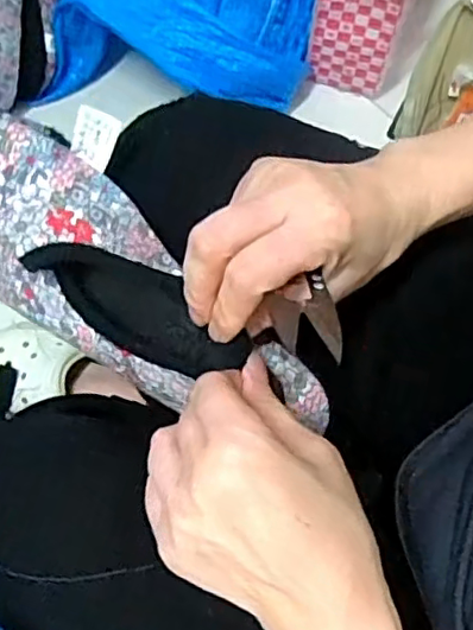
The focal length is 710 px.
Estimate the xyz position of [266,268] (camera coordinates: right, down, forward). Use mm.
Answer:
(12, -19, 289)

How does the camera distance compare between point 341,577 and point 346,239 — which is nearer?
point 341,577

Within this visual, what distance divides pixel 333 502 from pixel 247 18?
32.84 inches

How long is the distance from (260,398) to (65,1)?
72.9 cm

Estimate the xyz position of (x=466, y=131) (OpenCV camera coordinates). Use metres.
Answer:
(0.116, -0.093, 0.364)

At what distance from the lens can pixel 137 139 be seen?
15.21 inches

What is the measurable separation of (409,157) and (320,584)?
20.7cm

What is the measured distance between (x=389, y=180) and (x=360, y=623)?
19.9cm

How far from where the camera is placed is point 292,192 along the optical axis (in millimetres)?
299

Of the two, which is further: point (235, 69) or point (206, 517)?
point (235, 69)

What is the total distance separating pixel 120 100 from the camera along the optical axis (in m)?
0.971

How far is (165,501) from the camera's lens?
27.6 cm

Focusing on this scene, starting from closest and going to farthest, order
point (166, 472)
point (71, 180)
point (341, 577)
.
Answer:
point (341, 577), point (166, 472), point (71, 180)

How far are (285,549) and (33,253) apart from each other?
18.1 cm

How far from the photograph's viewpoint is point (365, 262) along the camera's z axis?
1.058ft

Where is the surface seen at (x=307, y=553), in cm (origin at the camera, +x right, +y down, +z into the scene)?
(2.6, 8.7, 25.5)

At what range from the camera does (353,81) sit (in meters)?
0.939

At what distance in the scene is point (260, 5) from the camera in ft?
3.154

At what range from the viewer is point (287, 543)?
0.255 m

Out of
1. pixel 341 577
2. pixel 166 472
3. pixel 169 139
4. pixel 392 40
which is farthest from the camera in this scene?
pixel 392 40

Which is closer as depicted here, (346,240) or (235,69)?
(346,240)

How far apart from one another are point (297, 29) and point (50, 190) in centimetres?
70.5

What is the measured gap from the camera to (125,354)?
1.179 feet
